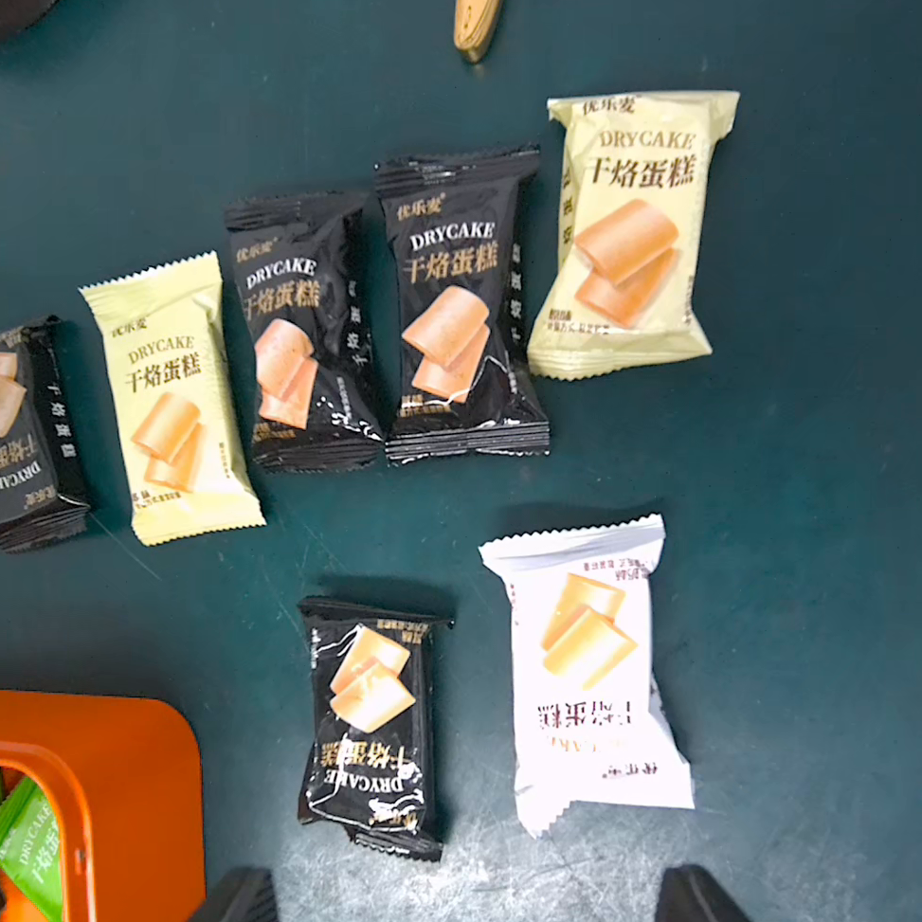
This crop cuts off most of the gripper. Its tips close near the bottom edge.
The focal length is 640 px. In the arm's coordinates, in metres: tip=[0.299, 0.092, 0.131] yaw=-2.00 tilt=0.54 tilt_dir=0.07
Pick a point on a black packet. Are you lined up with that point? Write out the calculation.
Black packet: pixel (446, 196)
Going straight down, the gripper lands at: (533, 729)
Offset right in the image ≈ -0.028 m
Offset up in the image ≈ 0.157 m
Image right, in the arm's axes = (cos(yaw), sin(yaw)) = (cos(-2.00), sin(-2.00)) = (-0.416, -0.909)
Image up, in the arm's axes = (-sin(yaw), cos(yaw)) = (0.909, -0.416)
Move = offset right · image right + offset up · image up = -0.028 · (-0.416, -0.909) + 0.157 · (0.909, -0.416) = (0.154, -0.040) m
Goal = tip + move = (0.299, 0.092) + (0.154, -0.040) = (0.453, 0.052) m
Distance to move = √(0.154² + (-0.040)²) = 0.159 m
Lined up (within 0.02 m)? 0.159 ≥ 0.02, so no
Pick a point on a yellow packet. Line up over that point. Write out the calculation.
Yellow packet: pixel (617, 318)
Going straight down, the gripper lands at: (533, 729)
Offset right in the image ≈ 0.025 m
Offset up in the image ≈ 0.117 m
Image right, in the arm's axes = (cos(yaw), sin(yaw)) = (cos(-2.00), sin(-2.00)) = (-0.416, -0.909)
Image up, in the arm's axes = (-sin(yaw), cos(yaw)) = (0.909, -0.416)
Move = offset right · image right + offset up · image up = 0.025 · (-0.416, -0.909) + 0.117 · (0.909, -0.416) = (0.096, -0.071) m
Goal = tip + move = (0.299, 0.092) + (0.096, -0.071) = (0.395, 0.021) m
Distance to move = √(0.096² + (-0.071)²) = 0.119 m
Lined up to begin with (within 0.02 m)? 0.119 ≥ 0.02, so no
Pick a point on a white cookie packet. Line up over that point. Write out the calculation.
White cookie packet: pixel (592, 733)
Going straight down, the gripper lands at: (533, 729)
Offset right in the image ≈ 0.019 m
Offset up in the image ≈ 0.000 m
Image right, in the arm's axes = (cos(yaw), sin(yaw)) = (cos(-2.00), sin(-2.00)) = (-0.416, -0.909)
Image up, in the arm's axes = (-sin(yaw), cos(yaw)) = (0.909, -0.416)
Move = offset right · image right + offset up · image up = 0.019 · (-0.416, -0.909) + 0.000 · (0.909, -0.416) = (-0.008, -0.017) m
Goal = tip + move = (0.299, 0.092) + (-0.008, -0.017) = (0.291, 0.075) m
Distance to move = √((-0.008)² + (-0.017)²) = 0.019 m
Lined up to begin with (within 0.02 m)? 0.019 < 0.02, so yes
